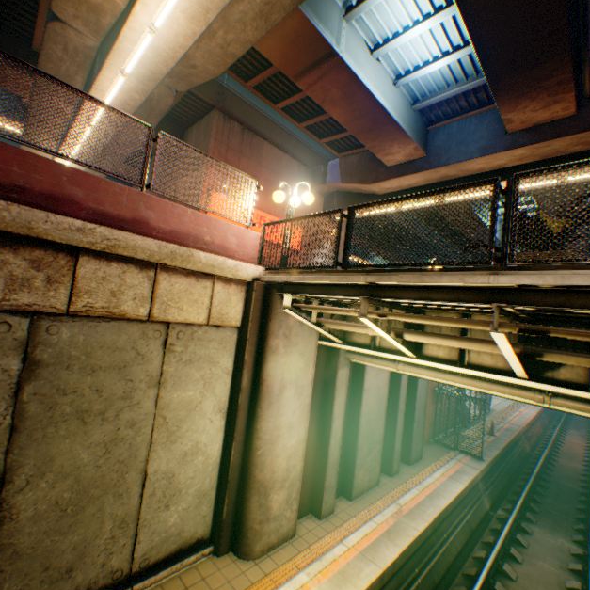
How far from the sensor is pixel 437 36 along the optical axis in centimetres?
1045

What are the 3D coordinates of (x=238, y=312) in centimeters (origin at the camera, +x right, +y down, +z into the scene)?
(-128, 41, 684)

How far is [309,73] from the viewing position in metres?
10.7

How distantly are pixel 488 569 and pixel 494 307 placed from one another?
941cm

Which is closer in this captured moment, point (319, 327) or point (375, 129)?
point (319, 327)

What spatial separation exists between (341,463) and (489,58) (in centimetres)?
1329

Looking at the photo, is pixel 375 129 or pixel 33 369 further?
pixel 375 129

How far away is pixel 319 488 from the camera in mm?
8162

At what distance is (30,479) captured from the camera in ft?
14.5

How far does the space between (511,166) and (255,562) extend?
17.0 m

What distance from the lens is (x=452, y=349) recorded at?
19.4ft

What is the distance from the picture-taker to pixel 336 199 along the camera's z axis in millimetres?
20446

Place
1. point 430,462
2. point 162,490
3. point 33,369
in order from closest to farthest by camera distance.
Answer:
point 33,369, point 162,490, point 430,462

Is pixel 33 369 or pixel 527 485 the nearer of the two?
pixel 33 369

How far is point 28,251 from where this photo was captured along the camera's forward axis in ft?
14.0

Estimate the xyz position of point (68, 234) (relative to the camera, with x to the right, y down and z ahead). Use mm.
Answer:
(-3365, -895, 4446)

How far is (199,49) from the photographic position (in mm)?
9254

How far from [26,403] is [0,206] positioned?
9.07ft

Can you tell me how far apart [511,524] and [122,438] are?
43.1 ft

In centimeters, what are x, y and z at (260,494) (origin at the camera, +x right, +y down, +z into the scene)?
(-75, 432, 656)

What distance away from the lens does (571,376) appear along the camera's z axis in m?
4.69

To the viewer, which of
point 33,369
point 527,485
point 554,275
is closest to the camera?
point 554,275

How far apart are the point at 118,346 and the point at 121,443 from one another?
5.66ft
